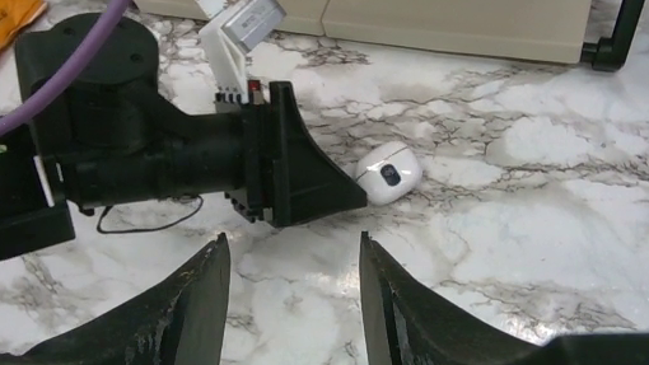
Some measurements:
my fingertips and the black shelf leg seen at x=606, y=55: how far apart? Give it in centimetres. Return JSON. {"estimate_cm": 37.3}
